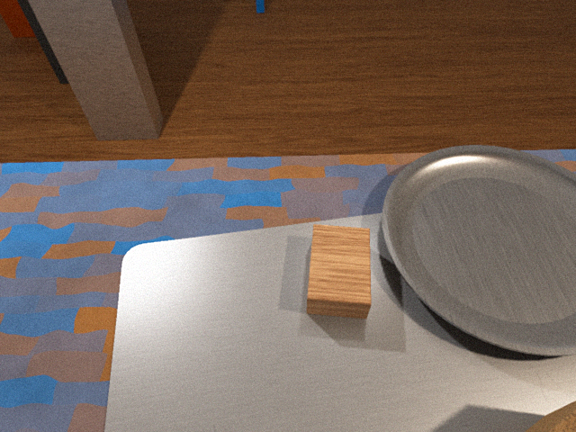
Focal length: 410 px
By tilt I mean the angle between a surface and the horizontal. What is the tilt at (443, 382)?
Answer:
about 0°
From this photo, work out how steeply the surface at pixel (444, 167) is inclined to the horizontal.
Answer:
about 23°
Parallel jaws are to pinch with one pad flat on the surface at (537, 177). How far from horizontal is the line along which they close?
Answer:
about 68°
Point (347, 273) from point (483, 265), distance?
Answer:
about 12 cm
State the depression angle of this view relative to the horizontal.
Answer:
about 52°
